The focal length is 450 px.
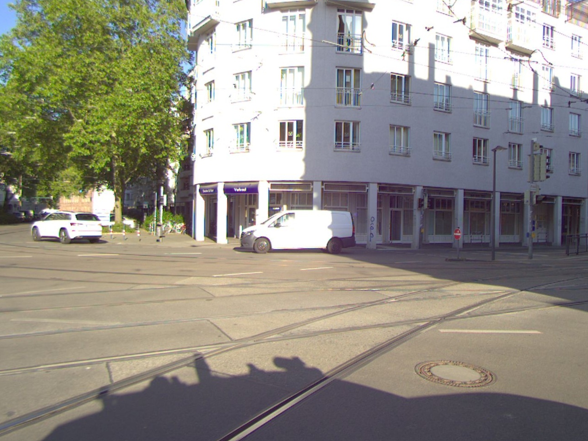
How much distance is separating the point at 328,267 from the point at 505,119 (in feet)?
79.9

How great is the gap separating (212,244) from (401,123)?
15.0 metres

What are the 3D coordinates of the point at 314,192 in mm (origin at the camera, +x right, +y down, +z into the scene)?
(1112, -1428, 24010)

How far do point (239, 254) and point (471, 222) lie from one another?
25444mm

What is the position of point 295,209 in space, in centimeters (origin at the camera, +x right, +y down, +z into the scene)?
(11, -47, 1994)

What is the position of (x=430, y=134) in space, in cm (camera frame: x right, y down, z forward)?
(789, -478, 2574)

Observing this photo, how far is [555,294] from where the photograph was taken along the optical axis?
730cm

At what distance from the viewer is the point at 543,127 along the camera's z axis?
30503 millimetres

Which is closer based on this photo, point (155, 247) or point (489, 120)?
point (155, 247)

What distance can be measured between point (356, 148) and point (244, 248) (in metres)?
12.5

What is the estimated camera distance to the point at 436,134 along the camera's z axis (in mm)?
26173

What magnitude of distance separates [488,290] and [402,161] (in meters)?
18.4

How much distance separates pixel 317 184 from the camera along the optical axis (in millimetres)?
23973

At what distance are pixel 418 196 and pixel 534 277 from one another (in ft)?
53.6

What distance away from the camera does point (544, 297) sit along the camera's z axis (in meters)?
6.95

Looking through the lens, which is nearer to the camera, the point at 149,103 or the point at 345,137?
the point at 345,137

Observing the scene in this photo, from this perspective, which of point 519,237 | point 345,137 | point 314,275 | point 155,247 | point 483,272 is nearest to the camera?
point 314,275

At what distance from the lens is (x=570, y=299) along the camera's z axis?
6950 mm

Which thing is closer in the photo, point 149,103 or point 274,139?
point 274,139

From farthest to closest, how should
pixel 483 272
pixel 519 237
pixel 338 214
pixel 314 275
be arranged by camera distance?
pixel 519 237 > pixel 338 214 > pixel 483 272 > pixel 314 275

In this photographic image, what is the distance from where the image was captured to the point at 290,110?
26.8 metres

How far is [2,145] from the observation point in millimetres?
62485

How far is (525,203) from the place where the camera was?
98.0 ft
